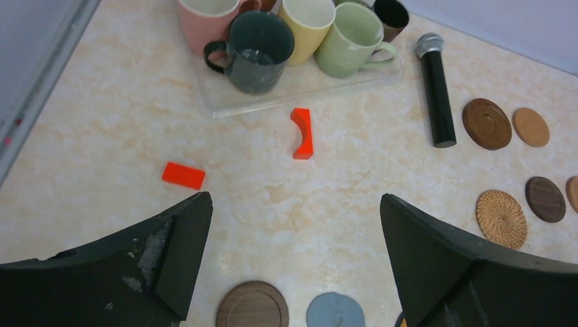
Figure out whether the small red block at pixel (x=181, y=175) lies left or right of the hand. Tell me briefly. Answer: Left, that's it.
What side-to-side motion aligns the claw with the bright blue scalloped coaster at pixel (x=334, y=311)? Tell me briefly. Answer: 0.054 m right to line up with the bright blue scalloped coaster at pixel (x=334, y=311).
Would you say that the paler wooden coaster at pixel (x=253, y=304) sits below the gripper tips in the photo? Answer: Yes.
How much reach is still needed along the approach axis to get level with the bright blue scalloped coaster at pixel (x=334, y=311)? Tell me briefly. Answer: About 0.021 m.
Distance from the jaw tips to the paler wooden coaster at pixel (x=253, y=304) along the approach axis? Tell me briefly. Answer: 0.020 m from the fingertips.
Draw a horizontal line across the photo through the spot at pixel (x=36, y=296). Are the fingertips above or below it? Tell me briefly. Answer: In the photo, the fingertips are above the spot at pixel (x=36, y=296).
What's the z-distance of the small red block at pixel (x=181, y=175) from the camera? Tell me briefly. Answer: I'd say 0.386 m.
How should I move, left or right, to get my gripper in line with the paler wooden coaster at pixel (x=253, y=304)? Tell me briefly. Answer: left
